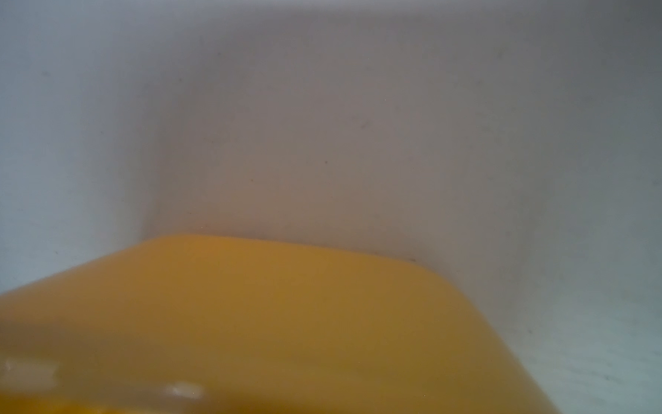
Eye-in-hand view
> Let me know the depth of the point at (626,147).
Around 3 inches
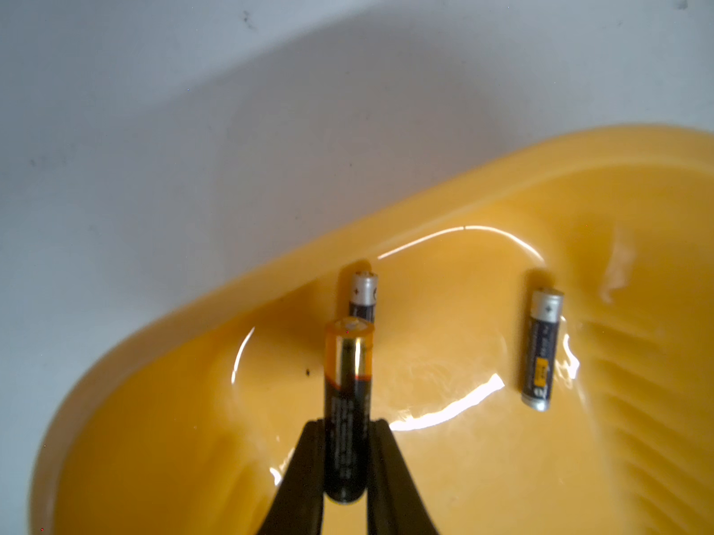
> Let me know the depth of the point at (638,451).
Around 5 inches
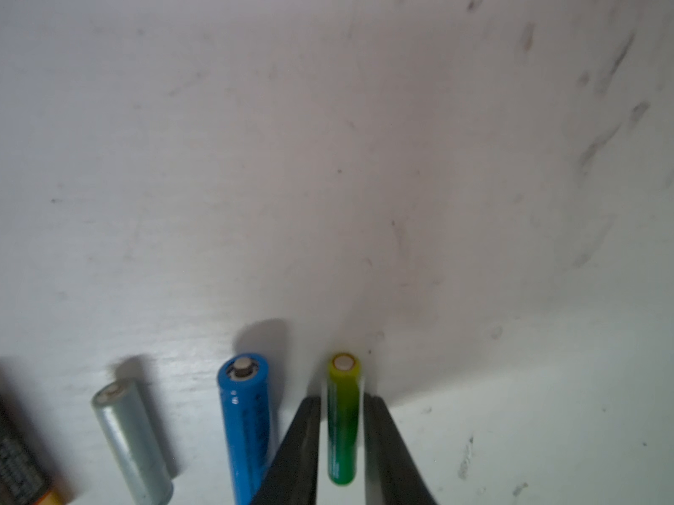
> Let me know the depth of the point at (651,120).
Around 3 inches
